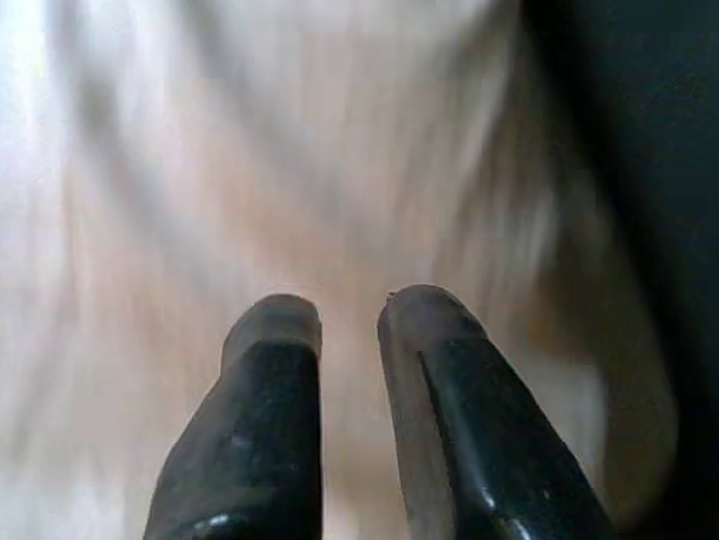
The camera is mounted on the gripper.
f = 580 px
shallower of point (306,115) and point (648,108) = point (306,115)
camera-to-point (249,384) distance (mm) = 66
camera depth of point (76,20) (mm) = 230
point (354,27) distance from lens (mm) = 227
estimated depth of point (432,80) (mm) = 218
